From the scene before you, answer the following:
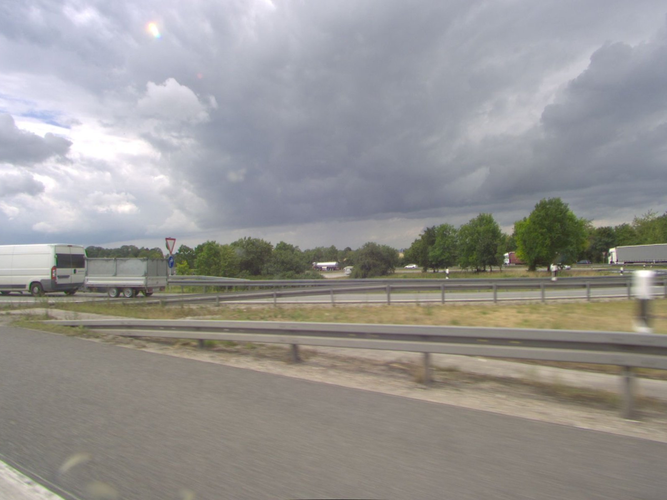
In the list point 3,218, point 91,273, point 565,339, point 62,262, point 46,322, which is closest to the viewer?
point 565,339

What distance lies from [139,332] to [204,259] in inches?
2854

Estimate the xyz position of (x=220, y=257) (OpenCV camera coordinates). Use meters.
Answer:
(-21.44, 1.45, 78.12)

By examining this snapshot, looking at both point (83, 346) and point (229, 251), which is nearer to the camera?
point (83, 346)

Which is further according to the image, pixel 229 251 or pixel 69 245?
pixel 229 251

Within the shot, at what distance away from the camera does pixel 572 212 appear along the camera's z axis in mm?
74610

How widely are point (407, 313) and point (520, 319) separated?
306 cm

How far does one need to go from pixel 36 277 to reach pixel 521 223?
251 ft

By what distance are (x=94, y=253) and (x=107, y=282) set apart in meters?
3.00

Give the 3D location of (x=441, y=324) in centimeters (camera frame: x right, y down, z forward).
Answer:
(268, 177, 1008)

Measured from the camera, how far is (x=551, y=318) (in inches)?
430

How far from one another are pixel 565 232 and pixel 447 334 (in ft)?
219

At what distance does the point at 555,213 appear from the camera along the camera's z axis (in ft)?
218

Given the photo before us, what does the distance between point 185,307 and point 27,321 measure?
15.2 ft

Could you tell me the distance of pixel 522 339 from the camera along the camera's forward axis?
27.0ft

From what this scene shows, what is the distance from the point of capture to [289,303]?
15110 millimetres

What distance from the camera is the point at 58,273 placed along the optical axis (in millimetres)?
18985

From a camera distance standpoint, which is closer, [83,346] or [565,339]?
[83,346]

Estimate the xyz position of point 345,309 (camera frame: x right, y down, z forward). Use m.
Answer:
(0.41, 1.83, 13.05)

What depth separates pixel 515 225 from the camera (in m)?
78.7

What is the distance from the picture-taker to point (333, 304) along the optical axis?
14.3 meters

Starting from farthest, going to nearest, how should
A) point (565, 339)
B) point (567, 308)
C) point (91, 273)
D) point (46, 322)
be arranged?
point (91, 273)
point (567, 308)
point (46, 322)
point (565, 339)

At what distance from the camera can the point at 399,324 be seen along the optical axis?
10.1m
